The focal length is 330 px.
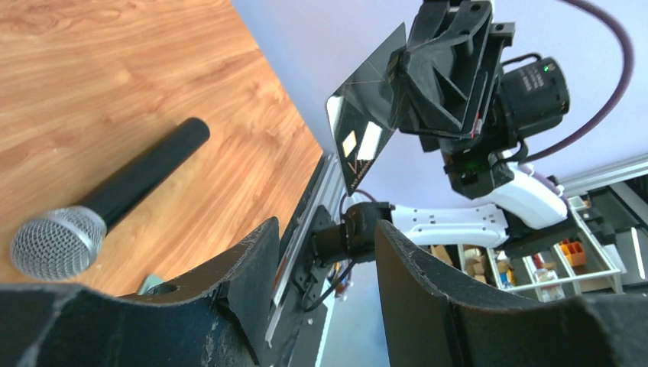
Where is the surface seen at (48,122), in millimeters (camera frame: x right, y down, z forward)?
(-245, -56, 284)

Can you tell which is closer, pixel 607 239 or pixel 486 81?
pixel 486 81

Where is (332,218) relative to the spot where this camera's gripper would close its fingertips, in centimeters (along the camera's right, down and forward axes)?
(0.6, 4.7, 52.8)

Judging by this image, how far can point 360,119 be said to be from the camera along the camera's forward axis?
180 millimetres

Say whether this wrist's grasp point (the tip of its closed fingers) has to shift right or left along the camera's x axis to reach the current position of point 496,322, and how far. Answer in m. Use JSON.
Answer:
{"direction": "right", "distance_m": 0.024}

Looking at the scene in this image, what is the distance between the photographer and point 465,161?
0.35 metres

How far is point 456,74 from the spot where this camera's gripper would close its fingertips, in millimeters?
162

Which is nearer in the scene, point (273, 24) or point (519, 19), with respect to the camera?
point (519, 19)

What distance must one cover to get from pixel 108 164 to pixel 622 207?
5.43m

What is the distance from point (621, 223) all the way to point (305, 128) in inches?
194.71

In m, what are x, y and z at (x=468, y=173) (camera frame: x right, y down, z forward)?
(0.148, -0.015, 0.352)

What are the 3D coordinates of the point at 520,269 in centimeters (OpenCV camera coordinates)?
(255.4, 110.7, 438.7)

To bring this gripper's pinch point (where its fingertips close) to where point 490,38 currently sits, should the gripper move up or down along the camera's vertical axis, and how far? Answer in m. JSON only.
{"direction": "up", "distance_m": 0.131}

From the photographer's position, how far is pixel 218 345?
6.5 centimetres

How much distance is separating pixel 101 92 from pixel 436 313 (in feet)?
1.29

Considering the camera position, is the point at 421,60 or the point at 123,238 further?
the point at 123,238

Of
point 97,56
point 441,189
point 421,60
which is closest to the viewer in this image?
point 421,60

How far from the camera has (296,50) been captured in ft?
2.29

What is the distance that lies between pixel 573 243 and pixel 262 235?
5.32 metres

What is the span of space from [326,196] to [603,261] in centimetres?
468.7

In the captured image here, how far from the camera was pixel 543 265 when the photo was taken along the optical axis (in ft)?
14.16

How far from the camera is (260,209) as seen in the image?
0.50 m

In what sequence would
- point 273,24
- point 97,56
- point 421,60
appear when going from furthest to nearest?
1. point 273,24
2. point 97,56
3. point 421,60

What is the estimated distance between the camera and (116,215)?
10.71 inches

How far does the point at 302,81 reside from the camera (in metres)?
0.73

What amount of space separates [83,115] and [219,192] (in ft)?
0.56

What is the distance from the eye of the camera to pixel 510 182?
406mm
